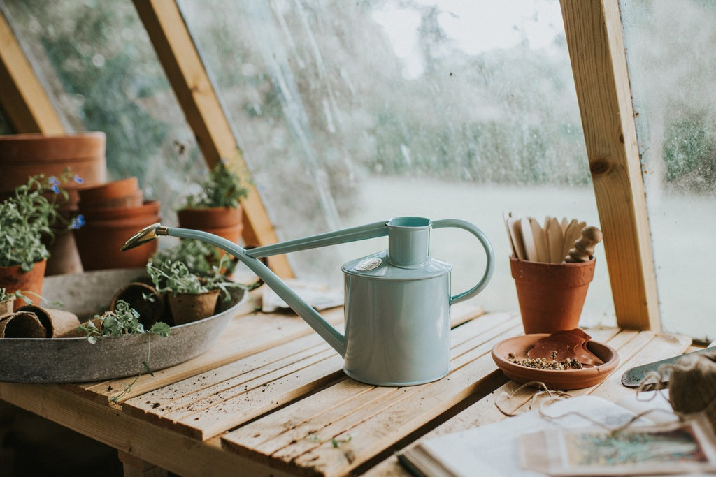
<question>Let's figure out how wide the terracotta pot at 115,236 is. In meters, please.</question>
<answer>0.124 meters</answer>
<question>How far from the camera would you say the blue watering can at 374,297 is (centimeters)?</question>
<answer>94.6 centimeters</answer>
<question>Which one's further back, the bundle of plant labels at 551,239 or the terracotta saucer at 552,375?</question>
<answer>the bundle of plant labels</answer>
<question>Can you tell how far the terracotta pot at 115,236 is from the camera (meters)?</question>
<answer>1.350 meters</answer>
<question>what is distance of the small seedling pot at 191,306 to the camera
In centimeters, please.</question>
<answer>109.1 centimeters</answer>
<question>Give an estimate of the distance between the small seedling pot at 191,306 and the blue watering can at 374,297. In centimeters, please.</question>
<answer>25.2 centimeters</answer>
